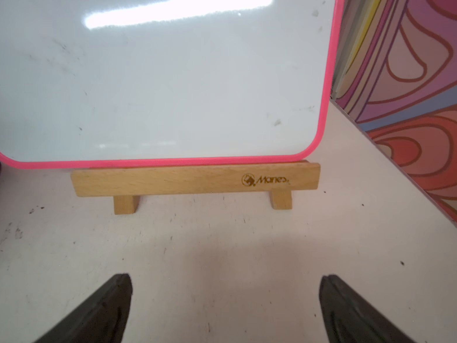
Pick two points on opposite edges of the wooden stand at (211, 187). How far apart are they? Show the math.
Physical span ≈ 20.4 cm
Edge pixels: (76, 193), (318, 184)
Span in the image = sqrt((318 - 76)^2 + (193 - 184)^2) = 242 px
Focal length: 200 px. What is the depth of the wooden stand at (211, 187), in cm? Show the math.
Depth = focal length * physical span / span in the image = 200 * 20.4 / 242 = 16.9 cm
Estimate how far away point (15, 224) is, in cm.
18.0
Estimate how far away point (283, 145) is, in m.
0.177
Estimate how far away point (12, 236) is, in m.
0.173
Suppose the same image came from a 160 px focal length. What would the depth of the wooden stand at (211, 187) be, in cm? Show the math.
Depth = focal length * physical span / span in the image = 160 * 20.4 / 242 = 13.5 cm
